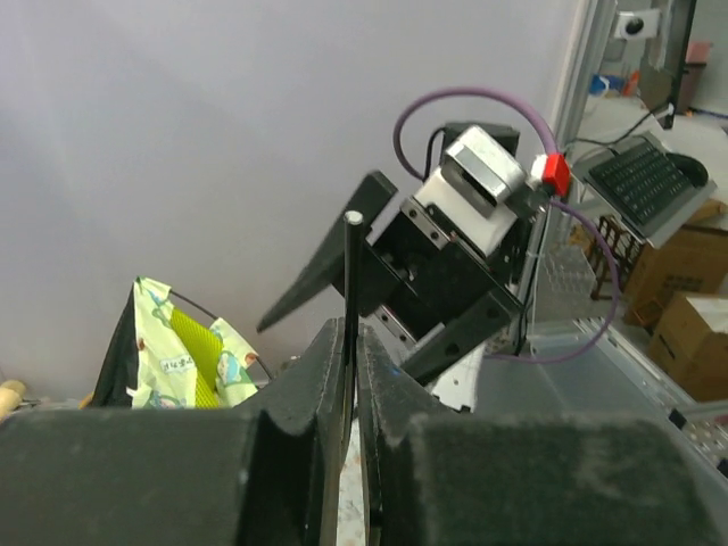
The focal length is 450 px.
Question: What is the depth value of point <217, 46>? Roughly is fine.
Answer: It's about 60 centimeters away.

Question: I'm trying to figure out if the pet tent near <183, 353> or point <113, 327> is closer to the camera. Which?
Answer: The pet tent near <183, 353> is the nearer one.

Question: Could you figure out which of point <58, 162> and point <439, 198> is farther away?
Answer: It would be point <58, 162>.

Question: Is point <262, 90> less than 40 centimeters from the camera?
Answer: no

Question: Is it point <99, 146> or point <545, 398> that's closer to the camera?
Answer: Looks like point <99, 146>.

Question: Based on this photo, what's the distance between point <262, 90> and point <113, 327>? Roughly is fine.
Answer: 52 centimeters or so.

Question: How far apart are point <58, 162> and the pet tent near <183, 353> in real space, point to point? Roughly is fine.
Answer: About 37 centimeters apart.

